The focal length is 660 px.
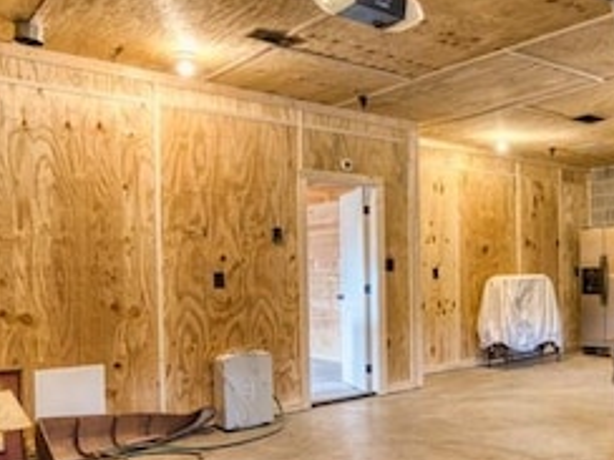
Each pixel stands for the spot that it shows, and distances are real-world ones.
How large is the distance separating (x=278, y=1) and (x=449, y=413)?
320cm

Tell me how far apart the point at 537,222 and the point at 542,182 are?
1.77 ft

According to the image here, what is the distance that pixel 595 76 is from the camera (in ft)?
15.0

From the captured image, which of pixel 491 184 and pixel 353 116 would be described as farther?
pixel 491 184

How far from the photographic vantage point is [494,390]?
5.80m

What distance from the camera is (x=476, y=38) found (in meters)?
3.99

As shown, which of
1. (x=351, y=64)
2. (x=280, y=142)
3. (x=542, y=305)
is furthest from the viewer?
(x=542, y=305)

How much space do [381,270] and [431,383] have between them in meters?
1.38

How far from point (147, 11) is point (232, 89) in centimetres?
145

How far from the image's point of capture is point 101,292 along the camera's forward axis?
4849mm

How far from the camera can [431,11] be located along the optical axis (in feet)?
11.8

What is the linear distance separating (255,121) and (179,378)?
6.61ft

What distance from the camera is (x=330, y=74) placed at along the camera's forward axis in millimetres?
4915

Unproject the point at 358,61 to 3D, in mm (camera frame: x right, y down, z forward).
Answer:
(390, -1132, 4597)

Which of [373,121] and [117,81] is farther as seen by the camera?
[373,121]

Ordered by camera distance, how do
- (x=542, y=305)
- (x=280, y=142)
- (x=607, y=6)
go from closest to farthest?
(x=607, y=6), (x=280, y=142), (x=542, y=305)

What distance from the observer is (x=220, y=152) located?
531 centimetres

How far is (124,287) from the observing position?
4912 mm

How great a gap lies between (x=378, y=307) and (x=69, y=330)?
2413 millimetres

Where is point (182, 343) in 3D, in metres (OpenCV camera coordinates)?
(-0.82, 0.82, 5.06)

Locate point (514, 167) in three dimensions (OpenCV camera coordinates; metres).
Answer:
(2.56, -0.78, 7.82)

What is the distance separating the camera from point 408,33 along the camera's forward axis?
4.01 metres

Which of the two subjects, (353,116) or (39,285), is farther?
(353,116)
